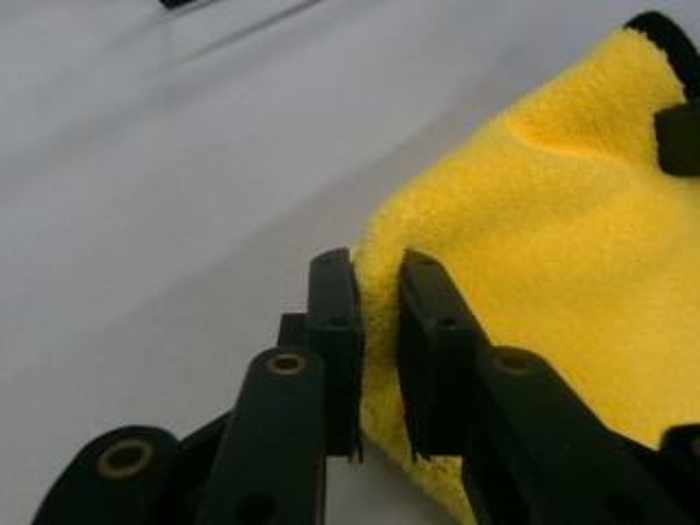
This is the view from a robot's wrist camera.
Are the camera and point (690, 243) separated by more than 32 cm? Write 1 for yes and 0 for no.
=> 0
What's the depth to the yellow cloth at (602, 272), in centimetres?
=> 12.3 cm.
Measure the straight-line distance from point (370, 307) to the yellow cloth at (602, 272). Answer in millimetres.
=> 66 mm.
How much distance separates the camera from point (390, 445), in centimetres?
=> 9.7 cm.
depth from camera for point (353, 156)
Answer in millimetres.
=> 164 mm.
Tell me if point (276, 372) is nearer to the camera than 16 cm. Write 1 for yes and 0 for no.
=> 1
